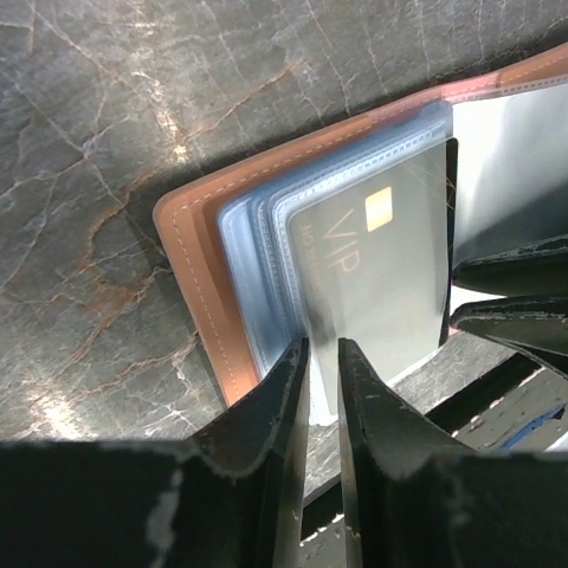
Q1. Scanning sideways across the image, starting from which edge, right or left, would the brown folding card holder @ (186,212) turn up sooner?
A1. left

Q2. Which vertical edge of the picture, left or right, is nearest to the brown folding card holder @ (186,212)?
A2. left

